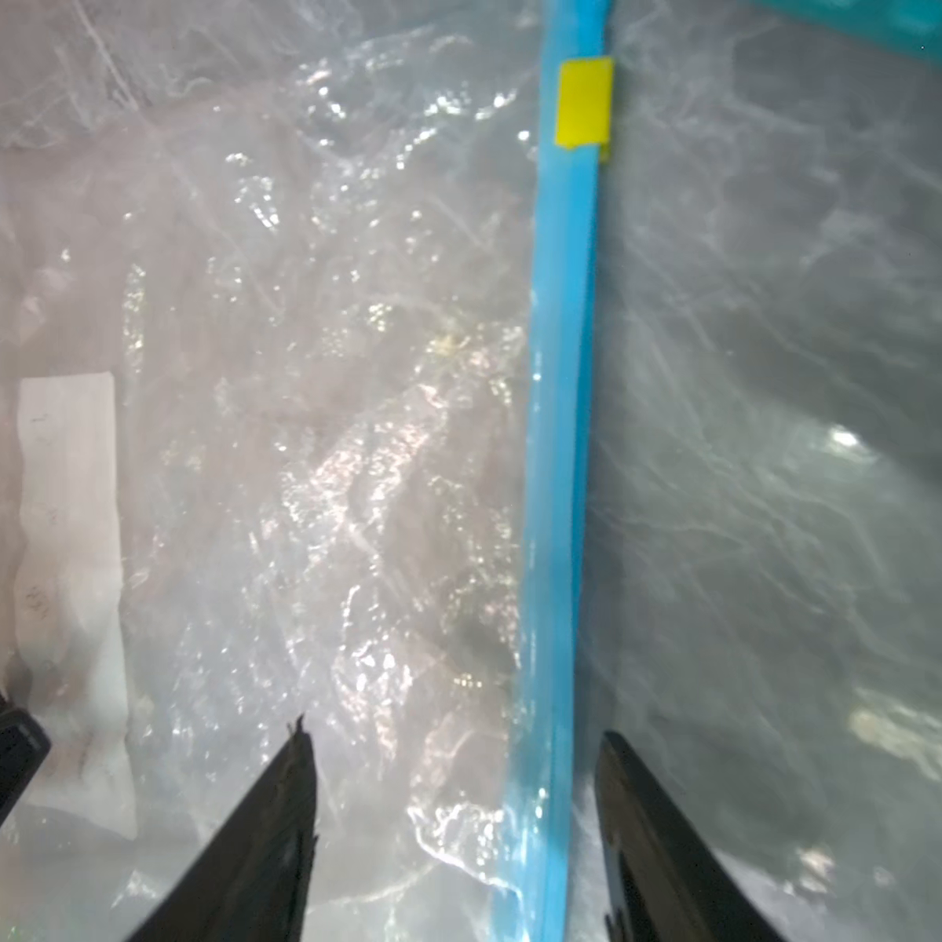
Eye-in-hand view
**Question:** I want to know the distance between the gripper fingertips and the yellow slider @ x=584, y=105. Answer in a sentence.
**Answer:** The separation between the fingertips and the yellow slider @ x=584, y=105 measures 4.4 inches.

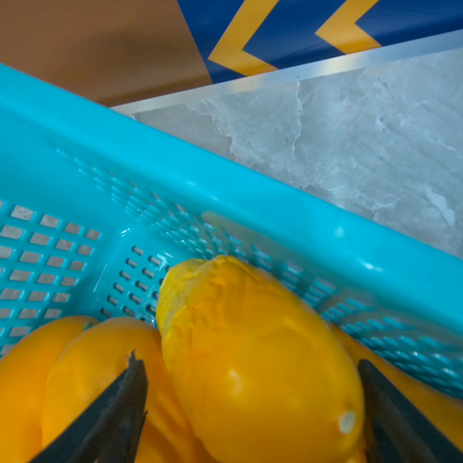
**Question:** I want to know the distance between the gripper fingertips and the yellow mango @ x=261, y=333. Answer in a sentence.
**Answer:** The separation between the fingertips and the yellow mango @ x=261, y=333 measures 1.1 inches.

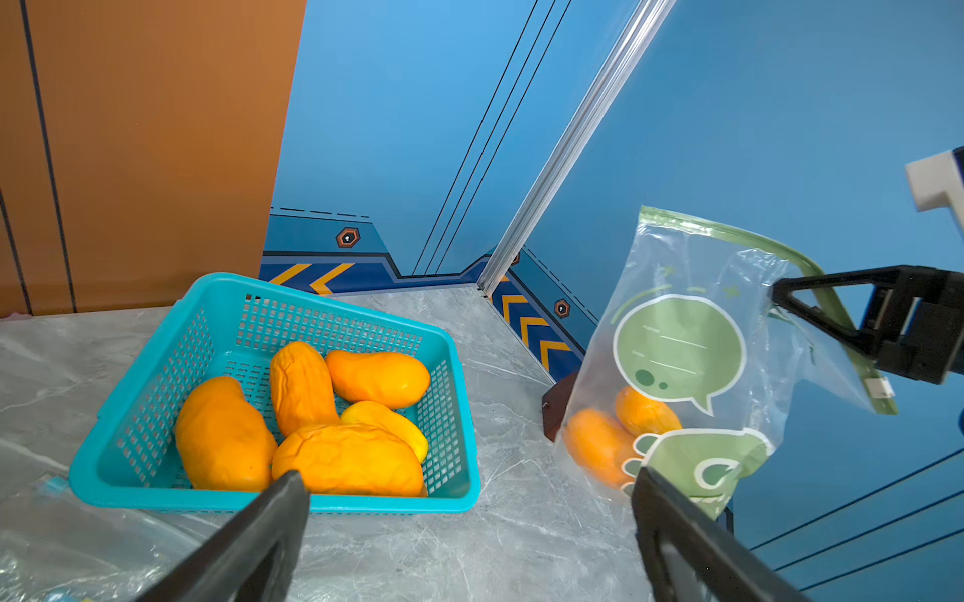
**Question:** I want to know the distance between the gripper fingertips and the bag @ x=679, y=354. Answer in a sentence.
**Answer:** The separation between the fingertips and the bag @ x=679, y=354 measures 11.7 inches.

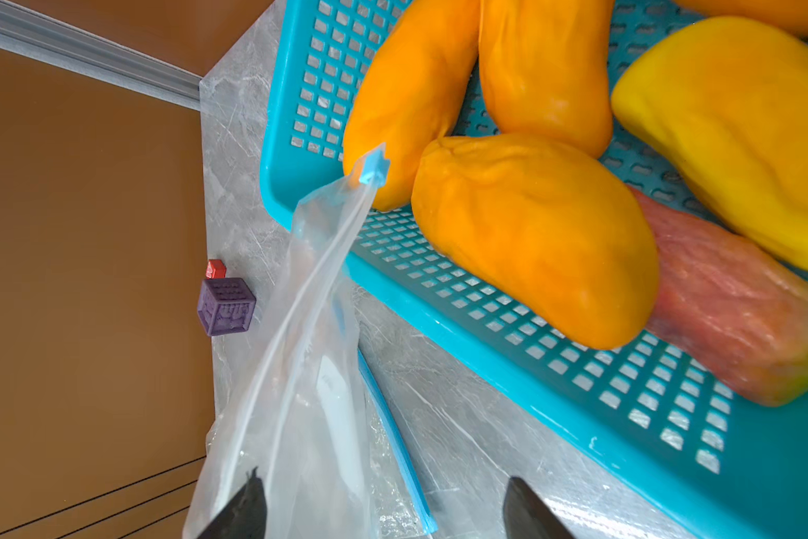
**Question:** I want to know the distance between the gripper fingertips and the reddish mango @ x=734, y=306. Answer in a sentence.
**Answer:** The separation between the fingertips and the reddish mango @ x=734, y=306 measures 5.9 inches.

